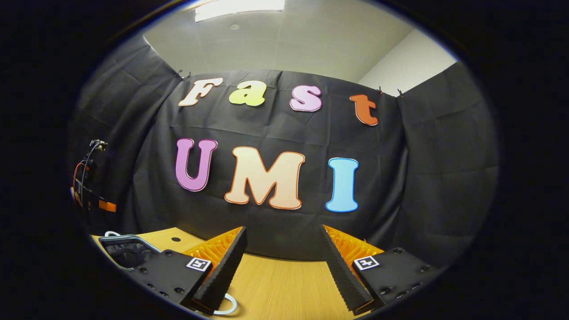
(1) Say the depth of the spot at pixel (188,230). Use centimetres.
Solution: The camera is 58.5 cm from the spot at pixel (188,230).
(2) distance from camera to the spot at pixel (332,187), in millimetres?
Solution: Roughly 683 mm.
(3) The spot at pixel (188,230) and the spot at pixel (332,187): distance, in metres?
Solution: It comes to 0.836 m.
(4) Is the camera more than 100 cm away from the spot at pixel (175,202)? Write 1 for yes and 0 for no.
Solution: 0
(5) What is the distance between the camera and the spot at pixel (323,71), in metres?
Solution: 1.899 m, roughly.
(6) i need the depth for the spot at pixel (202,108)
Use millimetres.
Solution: It's 756 mm away.
